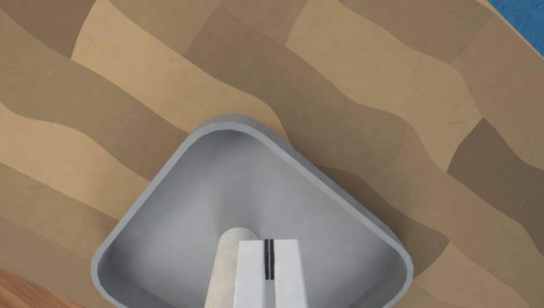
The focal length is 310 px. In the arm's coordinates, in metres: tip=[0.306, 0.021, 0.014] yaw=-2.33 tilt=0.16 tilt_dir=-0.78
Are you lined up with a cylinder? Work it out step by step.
Cylinder: at (226, 268)
Going straight down, the gripper lands at: (268, 193)
Gap right in the image ≈ -0.026 m
Gap up in the image ≈ -0.028 m
Image right, in the arm's axes = (cos(yaw), sin(yaw)) = (cos(-2.33), sin(-2.33)) = (-0.688, -0.725)
Image up, in the arm's axes = (-sin(yaw), cos(yaw)) = (0.725, -0.688)
Move = gap right · image right + gap up · image up = -0.026 · (-0.688, -0.725) + (-0.028) · (0.725, -0.688) = (-0.002, 0.038) m
Goal = tip + move = (0.306, 0.021) + (-0.002, 0.038) = (0.304, 0.059) m
Distance to move = √((-0.002)² + 0.038²) = 0.038 m
Lined up (within 0.02 m)? 0.038 ≥ 0.02, so no
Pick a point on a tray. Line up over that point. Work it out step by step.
Tray: at (259, 203)
Going straight down, the gripper lands at: (268, 193)
Gap right in the image ≈ -0.007 m
Gap up in the image ≈ -0.008 m
Image right, in the arm's axes = (cos(yaw), sin(yaw)) = (cos(-2.33), sin(-2.33)) = (-0.688, -0.725)
Image up, in the arm's axes = (-sin(yaw), cos(yaw)) = (0.725, -0.688)
Move = gap right · image right + gap up · image up = -0.007 · (-0.688, -0.725) + (-0.008) · (0.725, -0.688) = (-0.001, 0.011) m
Goal = tip + move = (0.306, 0.021) + (-0.001, 0.011) = (0.305, 0.032) m
Distance to move = √((-0.001)² + 0.011²) = 0.011 m
Lined up before the move (within 0.02 m)? 0.011 < 0.02, so yes
